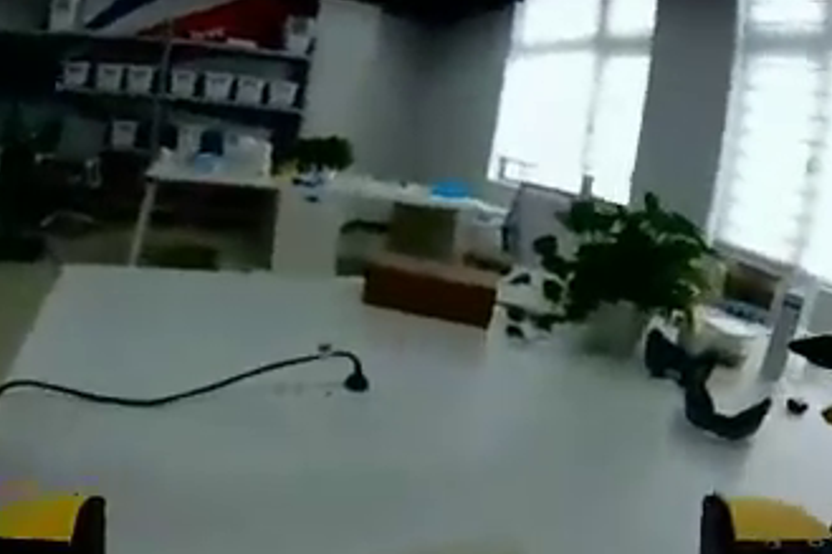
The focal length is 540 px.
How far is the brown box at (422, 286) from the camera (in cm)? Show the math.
Actual span ~ 29.9 cm
Opposite edges: (365, 275), (494, 301)
Apparent span = sqrt((494 - 365)**2 + (301 - 275)**2) = 132 px
Depth = focal length * actual span / apparent span = 540 * 29.9 / 132 = 122.3 cm
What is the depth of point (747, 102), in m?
2.599
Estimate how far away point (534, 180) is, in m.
4.610
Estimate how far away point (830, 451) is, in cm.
75.1
